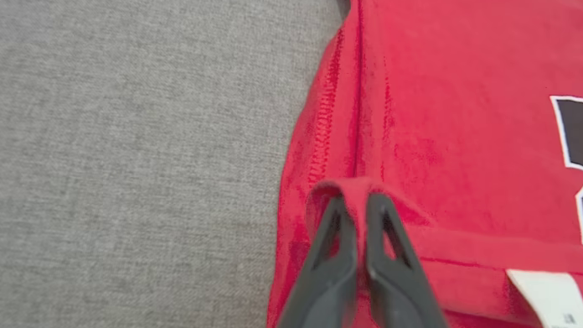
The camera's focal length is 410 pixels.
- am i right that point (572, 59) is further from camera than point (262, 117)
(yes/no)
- Yes
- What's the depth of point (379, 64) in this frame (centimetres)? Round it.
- Around 18 cm
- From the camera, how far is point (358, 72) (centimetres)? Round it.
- Around 18 cm
